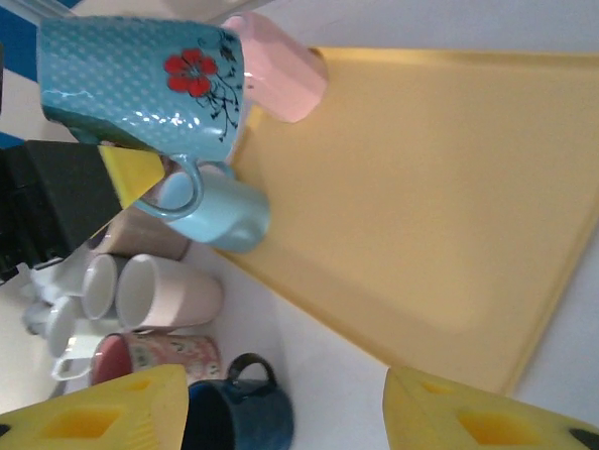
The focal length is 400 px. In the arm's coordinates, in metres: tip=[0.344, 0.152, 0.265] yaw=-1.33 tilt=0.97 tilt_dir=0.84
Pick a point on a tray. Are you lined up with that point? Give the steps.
Tray: pixel (436, 194)
Going straight down, the gripper lands at: (507, 365)
Gap right in the picture ~ -0.036 m
Gap up in the picture ~ 0.139 m
Picture right, in the arm's axes = (cos(yaw), sin(yaw)) = (cos(-1.33), sin(-1.33)) = (0.238, -0.971)
Picture up, in the arm's axes = (-sin(yaw), cos(yaw)) = (0.971, 0.238)
Move = gap right * picture right + gap up * picture up = -0.036 * (0.238, -0.971) + 0.139 * (0.971, 0.238) = (0.126, 0.068) m
New position = tip + move = (0.344, 0.152) + (0.126, 0.068) = (0.470, 0.220) m
Distance to move = sqrt(0.126**2 + 0.068**2) = 0.143 m
Lined up (within 0.02 m)? 0.143 >= 0.02, so no
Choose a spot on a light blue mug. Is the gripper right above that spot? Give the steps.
Light blue mug: pixel (232, 217)
Going straight down, the gripper lands at: (507, 365)
Gap right in the picture ~ -0.231 m
Gap up in the picture ~ 0.146 m
Picture right, in the arm's axes = (cos(yaw), sin(yaw)) = (cos(-1.33), sin(-1.33)) = (0.238, -0.971)
Picture up, in the arm's axes = (-sin(yaw), cos(yaw)) = (0.971, 0.238)
Move = gap right * picture right + gap up * picture up = -0.231 * (0.238, -0.971) + 0.146 * (0.971, 0.238) = (0.087, 0.259) m
New position = tip + move = (0.344, 0.152) + (0.087, 0.259) = (0.431, 0.411) m
Distance to move = sqrt(0.087**2 + 0.259**2) = 0.273 m
Lined up (within 0.02 m)? 0.273 >= 0.02, so no
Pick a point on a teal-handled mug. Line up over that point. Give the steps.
Teal-handled mug: pixel (155, 85)
Going straight down, the gripper lands at: (507, 365)
Gap right in the picture ~ -0.100 m
Gap up in the picture ~ 0.140 m
Picture right, in the arm's axes = (cos(yaw), sin(yaw)) = (cos(-1.33), sin(-1.33)) = (0.238, -0.971)
Picture up, in the arm's axes = (-sin(yaw), cos(yaw)) = (0.971, 0.238)
Move = gap right * picture right + gap up * picture up = -0.100 * (0.238, -0.971) + 0.140 * (0.971, 0.238) = (0.112, 0.130) m
New position = tip + move = (0.344, 0.152) + (0.112, 0.130) = (0.456, 0.282) m
Distance to move = sqrt(0.112**2 + 0.130**2) = 0.172 m
Lined up before moving (within 0.02 m)? 0.172 >= 0.02, so no
